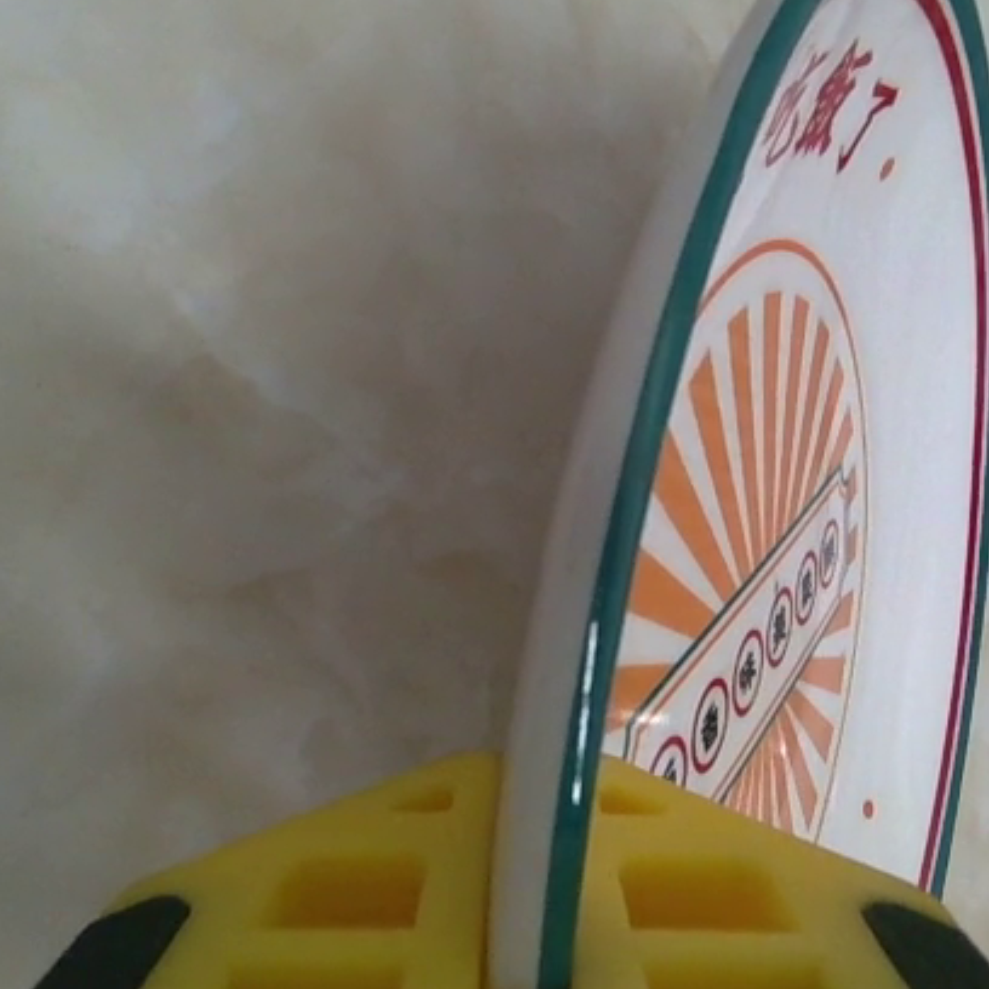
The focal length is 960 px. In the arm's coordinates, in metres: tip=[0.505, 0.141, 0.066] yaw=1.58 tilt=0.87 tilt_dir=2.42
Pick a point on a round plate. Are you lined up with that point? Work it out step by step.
Round plate: at (803, 498)
Going straight down, the gripper lands at: (306, 743)
Gap right in the picture ≈ 0.069 m
Gap up in the picture ≈ 0.035 m
Picture right, in the arm's axes = (cos(yaw), sin(yaw)) = (cos(1.58), sin(1.58)) = (-0.009, 1.000)
Picture up, in the arm's axes = (-sin(yaw), cos(yaw)) = (-1.000, -0.009)
Move = gap right · picture right + gap up · picture up = 0.069 · (-0.009, 1.000) + 0.035 · (-1.000, -0.009) = (-0.036, 0.069) m
Target = tip + move = (0.505, 0.141) + (-0.036, 0.069) = (0.469, 0.210) m
Distance to move = √((-0.036)² + 0.069²) = 0.078 m
Lined up (within 0.02 m)? 0.078 ≥ 0.02, so no
